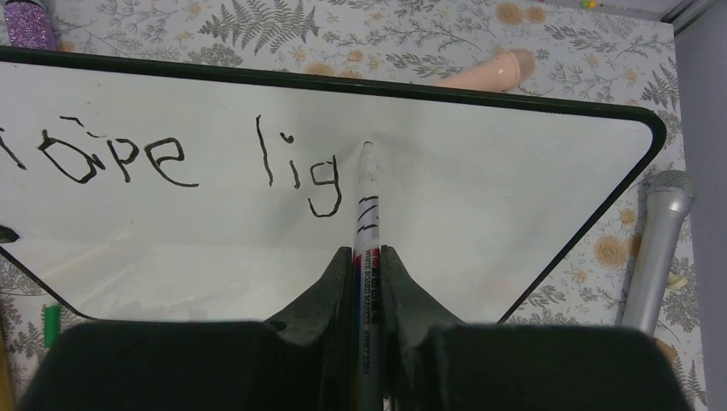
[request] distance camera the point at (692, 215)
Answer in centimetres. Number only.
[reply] 48.9
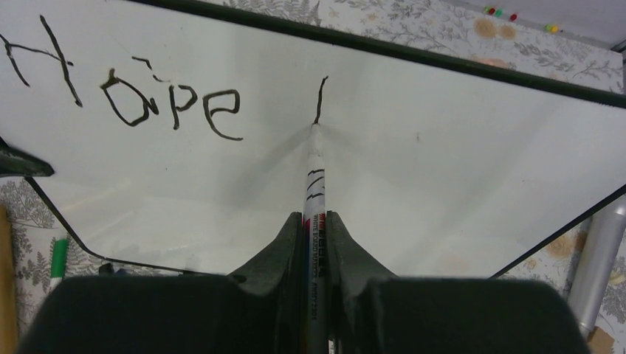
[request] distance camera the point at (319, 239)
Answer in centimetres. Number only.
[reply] 10.9
